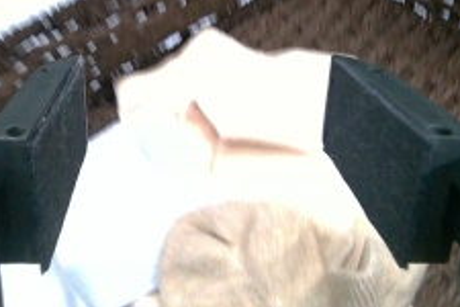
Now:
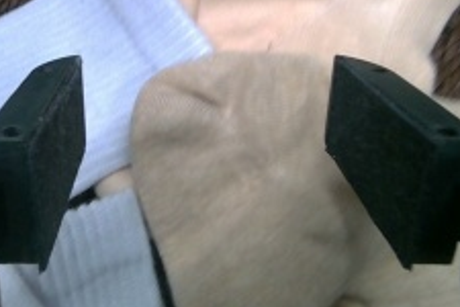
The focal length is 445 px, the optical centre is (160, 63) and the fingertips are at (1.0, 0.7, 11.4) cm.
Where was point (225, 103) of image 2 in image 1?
[235, 242]
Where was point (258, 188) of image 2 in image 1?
out of view
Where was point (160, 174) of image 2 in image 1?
[182, 299]
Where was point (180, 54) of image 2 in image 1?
[200, 201]
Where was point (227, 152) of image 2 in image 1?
[236, 283]
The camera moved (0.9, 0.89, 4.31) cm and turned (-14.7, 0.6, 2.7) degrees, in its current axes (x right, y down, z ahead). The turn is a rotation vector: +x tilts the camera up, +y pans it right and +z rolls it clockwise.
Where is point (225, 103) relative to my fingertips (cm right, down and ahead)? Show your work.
Same point in image 1: (235, 242)
Lens distortion: small
Without the rotation = (235, 242) rotated by (14.7, -0.6, -2.7) degrees = (231, 116)
Parallax in y = 116 − 103 = 13 px
Pixels from centre = 116 − 63 = 53 px
Depth = (focal length × move down − pixels from centre × move ahead) ÷ parallax = (445 × 0.89 − 53 × 4.31) ÷ 13 = (396.05 − 228.43) ÷ 13 = 167.62 ÷ 13 = 12.9 cm
Right of the camera = (x − centre x) × depth ÷ focal length = (225 − 160) × 12.9 ÷ 445 = 1.9 cm
Down from the camera = (y − centre y) × depth ÷ focal length = (103 − 63) × 12.9 ÷ 445 = 1.2 cm
Offset = (right, down, depth) − fingertips = (1.9, 1.2, 12.9) − (1.0, 0.7, 11.4) = (0.9, 0.5, 1.5) cm
If I closed now, would that point be between the fingertips? maybe
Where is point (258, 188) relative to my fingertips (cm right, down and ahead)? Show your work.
Same point in image 1: out of view, so can't triangulate
Depth by eye ≈ 11.3 cm
Right of the camera = (x − centre x) × depth ÷ focal length = (258 − 160) × 11.3 ÷ 445 = 2.5 cm
Down from the camera = (y − centre y) × depth ÷ focal length = (188 − 63) × 11.3 ÷ 445 = 3.2 cm
Offset = (right, down, depth) − fingertips = (2.5, 3.2, 11.3) − (1.0, 0.7, 11.4) = (1.5, 2.5, -0.1) cm
If I closed now, would that point be between the fingertips? no
